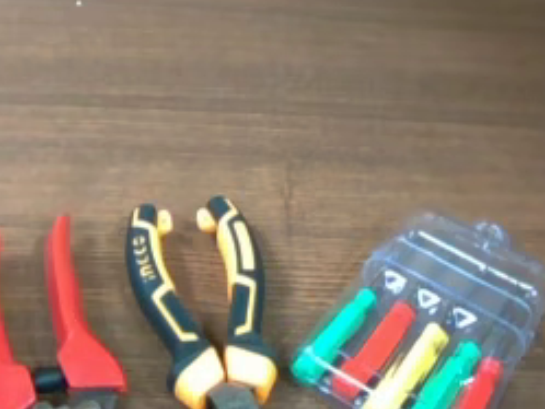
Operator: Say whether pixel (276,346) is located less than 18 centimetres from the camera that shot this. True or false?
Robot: false
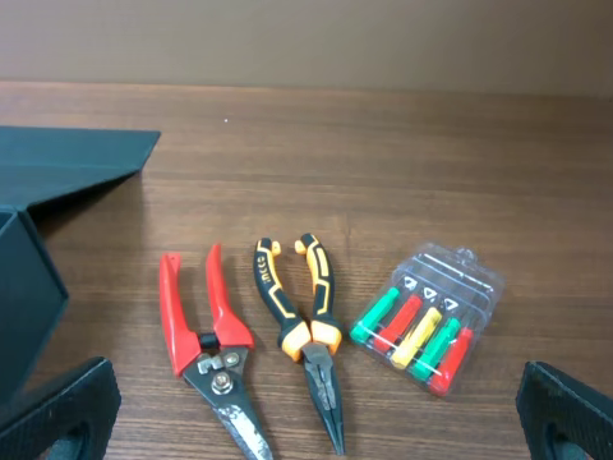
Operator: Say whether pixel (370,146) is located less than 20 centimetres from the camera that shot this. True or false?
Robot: false
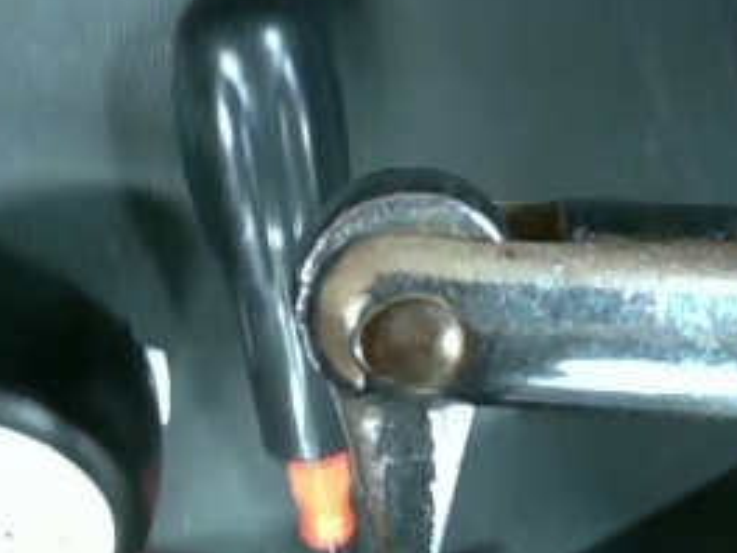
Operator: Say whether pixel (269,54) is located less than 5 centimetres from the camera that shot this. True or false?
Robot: false
